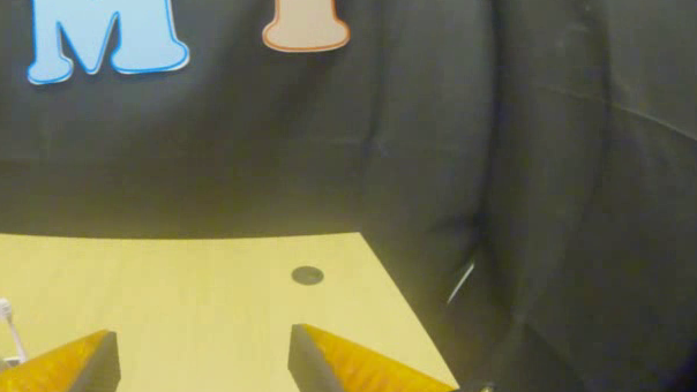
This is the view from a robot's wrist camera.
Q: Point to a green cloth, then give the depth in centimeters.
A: There isn't a green cloth in this view.
Q: The surface at (x=421, y=287) vs the surface at (x=51, y=345): is the first one nearer the camera? (Y/N)
A: N
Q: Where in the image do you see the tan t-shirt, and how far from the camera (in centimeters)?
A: The camera can't see the tan t-shirt from here.
Q: Find the desk. Give the pixel, then the depth in centimeters.
A: (x=197, y=294), 50 centimeters
